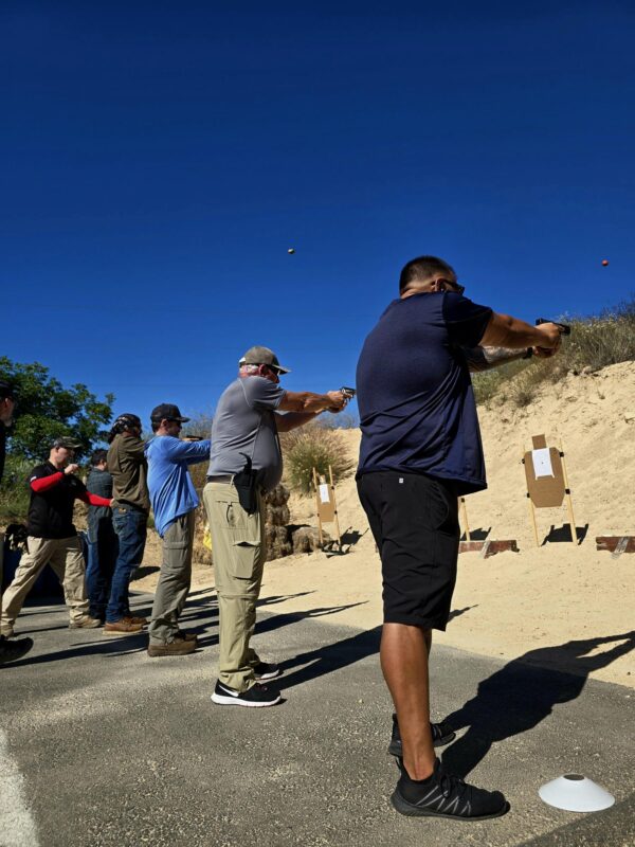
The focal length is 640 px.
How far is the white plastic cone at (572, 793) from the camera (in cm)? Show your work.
Edge pixels: (541, 786), (615, 802)
True span ≈ 24.5 cm
Apparent span = √((615 - 541)² + (802 - 786)²) = 76 px
Depth = focal length × true span / apparent span = 640 × 24.5 / 76 = 206.3 cm
